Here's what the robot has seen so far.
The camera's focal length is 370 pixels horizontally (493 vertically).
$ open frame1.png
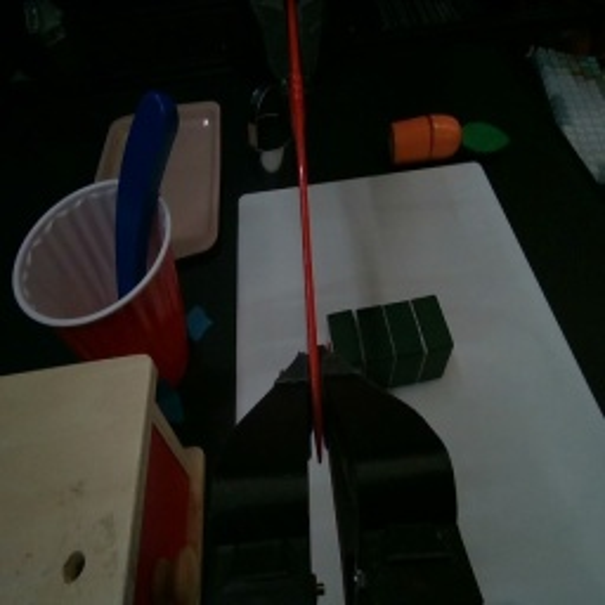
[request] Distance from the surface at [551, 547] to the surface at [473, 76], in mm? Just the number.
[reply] 443
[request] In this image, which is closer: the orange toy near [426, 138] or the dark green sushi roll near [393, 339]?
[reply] dark green sushi roll
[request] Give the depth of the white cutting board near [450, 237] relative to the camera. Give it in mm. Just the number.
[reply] 347
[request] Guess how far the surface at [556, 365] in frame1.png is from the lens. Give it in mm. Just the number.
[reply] 279
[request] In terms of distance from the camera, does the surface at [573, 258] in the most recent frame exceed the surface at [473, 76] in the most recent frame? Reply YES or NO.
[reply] NO
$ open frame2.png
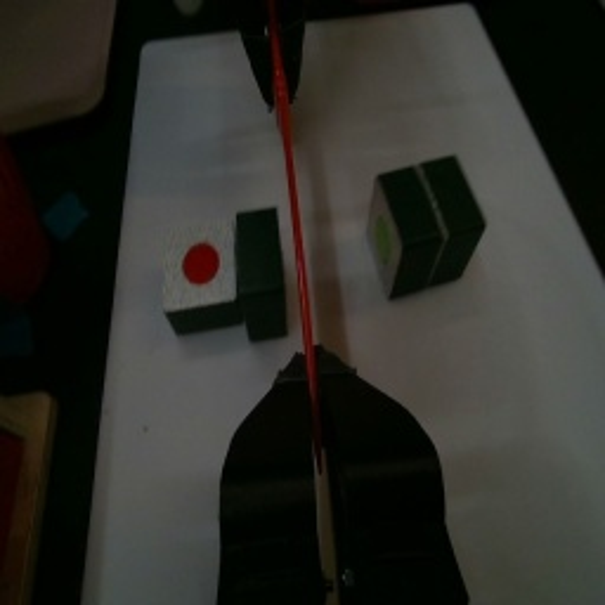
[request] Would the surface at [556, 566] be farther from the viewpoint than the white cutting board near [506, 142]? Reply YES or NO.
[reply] NO
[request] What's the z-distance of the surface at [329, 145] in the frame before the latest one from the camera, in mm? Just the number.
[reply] 441
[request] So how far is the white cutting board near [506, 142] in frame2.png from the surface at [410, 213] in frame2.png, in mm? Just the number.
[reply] 129
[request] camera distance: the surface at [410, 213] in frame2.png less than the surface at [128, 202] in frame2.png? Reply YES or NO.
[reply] YES
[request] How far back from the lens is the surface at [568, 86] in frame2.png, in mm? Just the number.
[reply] 281
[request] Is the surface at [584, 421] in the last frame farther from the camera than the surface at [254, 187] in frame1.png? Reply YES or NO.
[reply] NO
